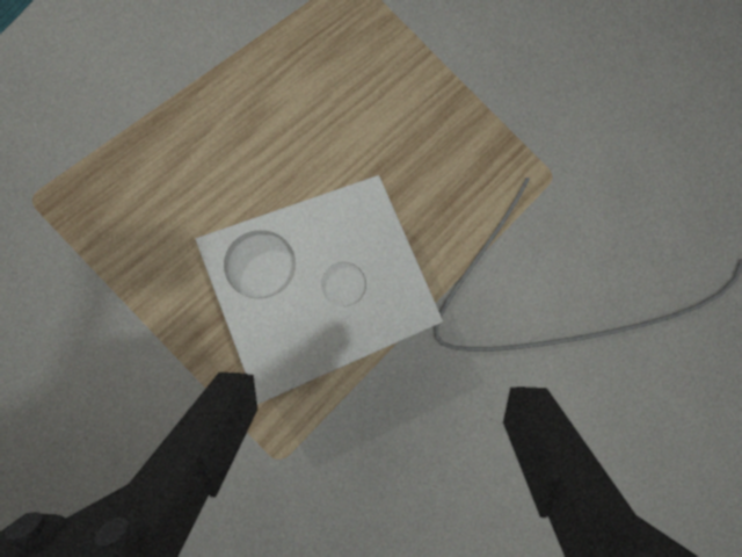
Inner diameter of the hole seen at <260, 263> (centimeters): 4.6
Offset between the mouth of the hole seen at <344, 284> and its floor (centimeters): 0.3
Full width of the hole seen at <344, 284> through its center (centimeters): 3.1
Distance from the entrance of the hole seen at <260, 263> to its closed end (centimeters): 1.1
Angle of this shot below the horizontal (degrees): 78
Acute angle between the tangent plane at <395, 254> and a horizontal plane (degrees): 0
